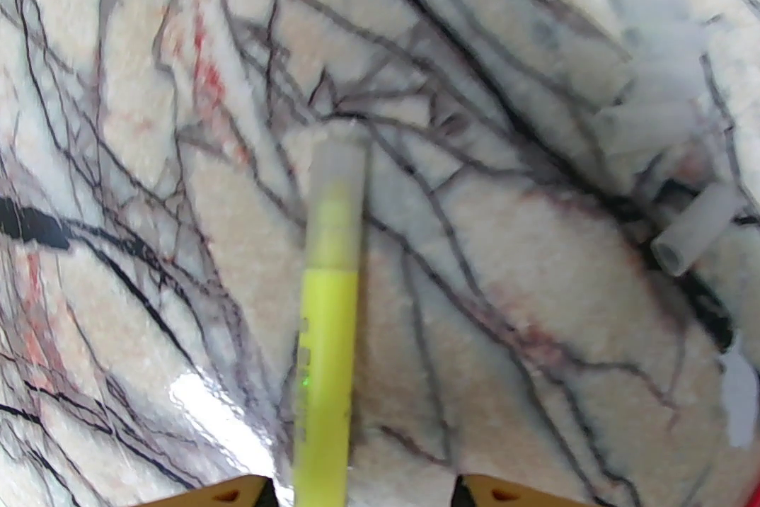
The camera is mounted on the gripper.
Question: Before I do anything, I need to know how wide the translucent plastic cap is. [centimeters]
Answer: 1.5 centimeters

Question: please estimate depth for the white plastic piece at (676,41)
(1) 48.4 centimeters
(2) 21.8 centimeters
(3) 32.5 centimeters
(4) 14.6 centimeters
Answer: (4)

